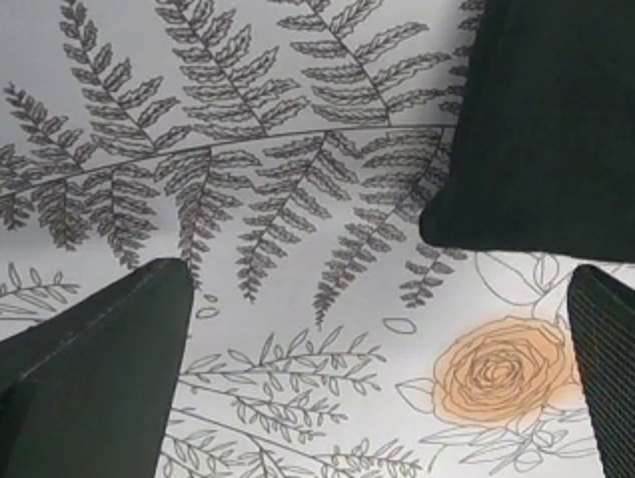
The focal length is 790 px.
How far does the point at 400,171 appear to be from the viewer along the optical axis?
0.538 feet

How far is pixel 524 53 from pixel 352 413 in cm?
10.7

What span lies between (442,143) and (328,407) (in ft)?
0.262

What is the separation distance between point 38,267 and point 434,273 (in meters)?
0.086

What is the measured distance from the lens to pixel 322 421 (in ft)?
0.681

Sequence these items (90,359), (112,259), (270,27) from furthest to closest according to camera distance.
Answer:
(112,259) > (270,27) > (90,359)

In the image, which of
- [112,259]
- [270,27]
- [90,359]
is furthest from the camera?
[112,259]

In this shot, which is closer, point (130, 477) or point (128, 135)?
point (130, 477)

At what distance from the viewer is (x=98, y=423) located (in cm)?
10.8

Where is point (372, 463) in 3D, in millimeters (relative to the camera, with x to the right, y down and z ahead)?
(16, 62, 221)

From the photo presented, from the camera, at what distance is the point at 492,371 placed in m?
0.205

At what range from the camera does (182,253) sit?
16.9 cm

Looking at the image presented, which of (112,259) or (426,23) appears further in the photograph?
(112,259)

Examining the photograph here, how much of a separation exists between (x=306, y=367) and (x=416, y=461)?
0.052 meters

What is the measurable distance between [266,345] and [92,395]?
8.4cm

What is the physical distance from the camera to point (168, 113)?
0.490 feet

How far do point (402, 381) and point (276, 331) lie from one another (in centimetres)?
3.8

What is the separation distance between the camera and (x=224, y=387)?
0.195m

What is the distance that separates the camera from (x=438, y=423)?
215 millimetres

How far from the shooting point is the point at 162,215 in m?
0.163

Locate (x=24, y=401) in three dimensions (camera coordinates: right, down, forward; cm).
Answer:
(-3.1, 1.7, 8.8)

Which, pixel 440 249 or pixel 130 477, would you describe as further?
pixel 440 249

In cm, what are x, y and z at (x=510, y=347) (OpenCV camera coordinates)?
(5.0, 2.8, 20.1)
